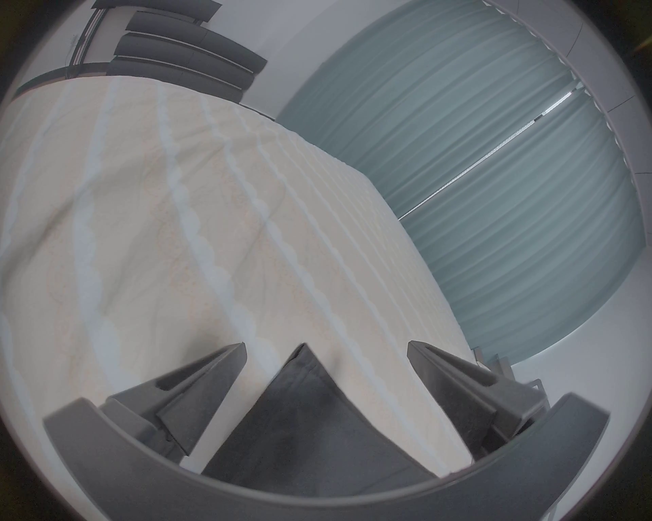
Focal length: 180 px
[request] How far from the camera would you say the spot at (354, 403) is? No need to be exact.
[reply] About 5 inches.
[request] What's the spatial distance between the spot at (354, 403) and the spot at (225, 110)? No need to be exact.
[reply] About 18 inches.
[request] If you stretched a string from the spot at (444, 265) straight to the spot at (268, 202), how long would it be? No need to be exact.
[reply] About 53 inches.
